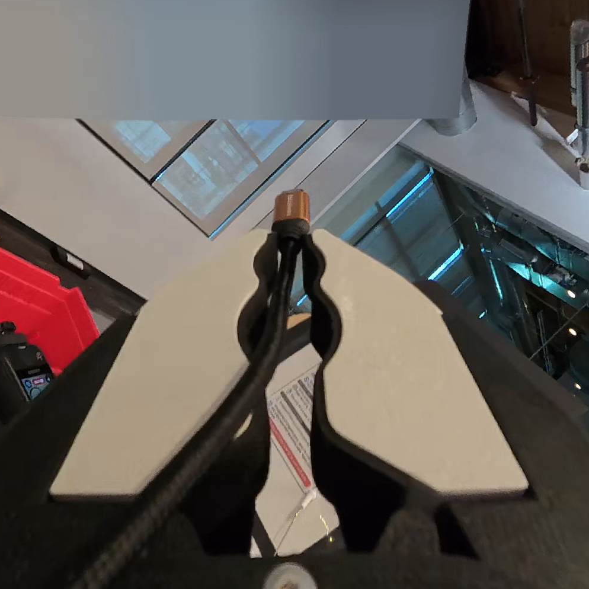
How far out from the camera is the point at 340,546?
48.9 cm

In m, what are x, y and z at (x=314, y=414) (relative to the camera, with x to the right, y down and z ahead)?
(0.003, 0.019, 0.078)

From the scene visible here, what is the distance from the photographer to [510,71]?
3.60m

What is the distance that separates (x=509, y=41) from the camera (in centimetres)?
347.0

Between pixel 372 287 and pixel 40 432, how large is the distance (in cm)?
6.7

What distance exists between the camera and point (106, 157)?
9.874 feet

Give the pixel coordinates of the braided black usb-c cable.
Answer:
[220, 438]

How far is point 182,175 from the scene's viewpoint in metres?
3.43

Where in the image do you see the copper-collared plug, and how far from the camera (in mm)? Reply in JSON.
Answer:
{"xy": [292, 205], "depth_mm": 149}

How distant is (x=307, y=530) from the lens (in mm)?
502

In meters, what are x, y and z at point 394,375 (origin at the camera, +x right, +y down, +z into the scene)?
(0.017, 0.013, 0.083)

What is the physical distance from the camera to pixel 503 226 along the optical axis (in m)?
4.19

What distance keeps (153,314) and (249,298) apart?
2.0cm

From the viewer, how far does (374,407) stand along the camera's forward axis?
0.254 feet
